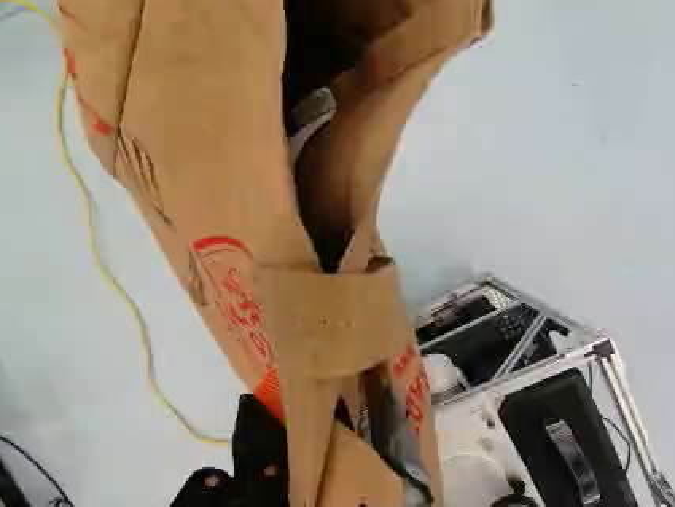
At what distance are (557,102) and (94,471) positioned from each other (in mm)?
1869

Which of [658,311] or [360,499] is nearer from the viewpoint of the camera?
[360,499]

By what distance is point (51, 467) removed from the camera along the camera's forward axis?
125.1cm

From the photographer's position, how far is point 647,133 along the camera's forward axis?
103.8 cm

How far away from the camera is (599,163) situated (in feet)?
3.44

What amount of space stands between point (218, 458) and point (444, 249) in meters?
1.02

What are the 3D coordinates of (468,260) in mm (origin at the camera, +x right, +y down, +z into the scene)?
(354, 26, 1093)

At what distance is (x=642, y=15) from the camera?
101.4cm

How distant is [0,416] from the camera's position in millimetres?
1229

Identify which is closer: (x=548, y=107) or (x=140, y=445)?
(x=548, y=107)

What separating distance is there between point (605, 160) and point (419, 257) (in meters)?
0.49

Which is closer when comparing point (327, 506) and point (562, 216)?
point (327, 506)

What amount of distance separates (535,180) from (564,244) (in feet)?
0.61

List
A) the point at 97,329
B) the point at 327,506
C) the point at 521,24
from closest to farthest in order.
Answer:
the point at 327,506, the point at 521,24, the point at 97,329

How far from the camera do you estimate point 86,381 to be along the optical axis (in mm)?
1199

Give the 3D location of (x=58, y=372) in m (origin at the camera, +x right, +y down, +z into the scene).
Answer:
(-0.989, 0.412, 1.197)

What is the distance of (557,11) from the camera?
1023 mm

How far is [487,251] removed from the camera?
108.8 centimetres

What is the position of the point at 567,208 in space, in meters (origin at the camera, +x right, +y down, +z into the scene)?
(0.581, -0.106, 1.068)

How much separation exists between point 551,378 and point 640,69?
956 millimetres

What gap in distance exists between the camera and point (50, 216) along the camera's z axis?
112.6 cm

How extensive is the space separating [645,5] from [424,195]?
0.62 m

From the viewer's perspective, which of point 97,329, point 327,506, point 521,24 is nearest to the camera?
point 327,506
